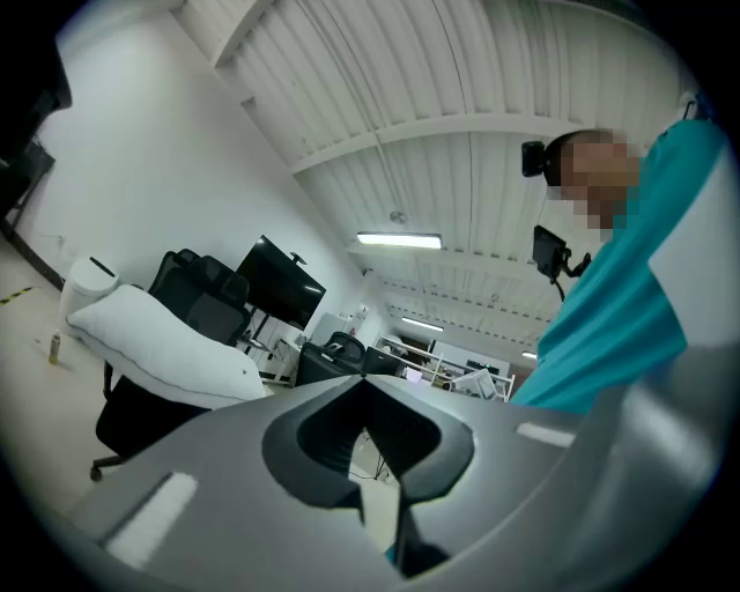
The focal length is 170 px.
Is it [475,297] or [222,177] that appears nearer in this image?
[222,177]

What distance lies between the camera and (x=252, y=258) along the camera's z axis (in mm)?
1592

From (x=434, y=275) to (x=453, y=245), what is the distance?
0.897m

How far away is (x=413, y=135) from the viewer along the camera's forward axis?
1.127 meters

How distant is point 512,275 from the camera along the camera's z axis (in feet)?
6.258

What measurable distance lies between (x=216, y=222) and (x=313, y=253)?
147.5 centimetres

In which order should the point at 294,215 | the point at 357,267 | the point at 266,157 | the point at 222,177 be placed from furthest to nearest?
the point at 357,267
the point at 294,215
the point at 266,157
the point at 222,177

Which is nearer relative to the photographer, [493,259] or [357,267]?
[493,259]

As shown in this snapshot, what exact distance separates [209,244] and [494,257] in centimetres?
347.4

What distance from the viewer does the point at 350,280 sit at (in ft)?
12.152

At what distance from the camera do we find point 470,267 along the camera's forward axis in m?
2.172

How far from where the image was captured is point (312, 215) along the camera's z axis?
2534 millimetres

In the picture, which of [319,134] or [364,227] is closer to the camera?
[319,134]

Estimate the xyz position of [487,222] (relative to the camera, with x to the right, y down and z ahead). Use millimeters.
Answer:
(1363, -823, 1693)

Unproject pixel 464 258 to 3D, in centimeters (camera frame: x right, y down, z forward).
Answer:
(134.2, -50.3, 224.0)

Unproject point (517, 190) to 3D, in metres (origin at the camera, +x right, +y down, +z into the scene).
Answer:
(1.417, -0.992, 1.212)

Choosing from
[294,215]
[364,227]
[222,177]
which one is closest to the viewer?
[222,177]

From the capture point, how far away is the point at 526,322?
277.0 centimetres

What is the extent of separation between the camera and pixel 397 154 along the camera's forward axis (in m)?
1.492

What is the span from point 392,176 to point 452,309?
290.1 cm

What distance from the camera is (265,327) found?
2.183 m

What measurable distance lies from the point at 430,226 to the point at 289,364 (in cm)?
300.2

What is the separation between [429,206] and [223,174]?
239.1 centimetres
